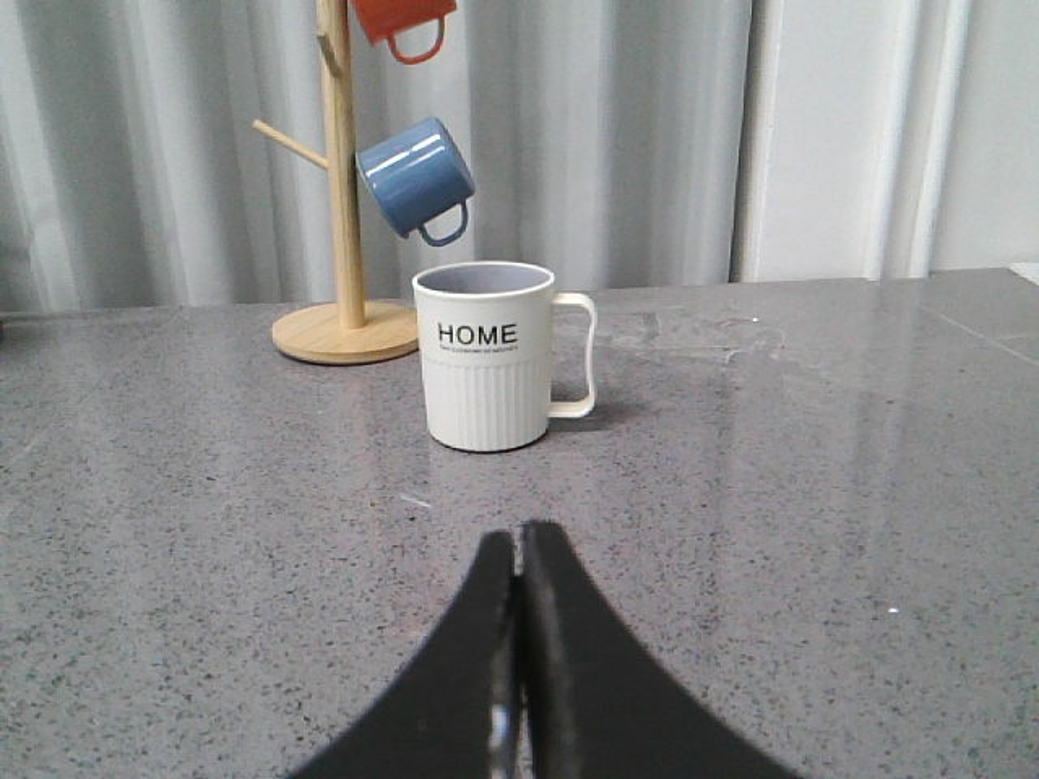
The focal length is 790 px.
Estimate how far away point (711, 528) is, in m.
0.37
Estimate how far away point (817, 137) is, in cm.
74.0
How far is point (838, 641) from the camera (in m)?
0.29
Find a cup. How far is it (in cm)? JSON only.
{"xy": [484, 312], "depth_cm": 40.9}
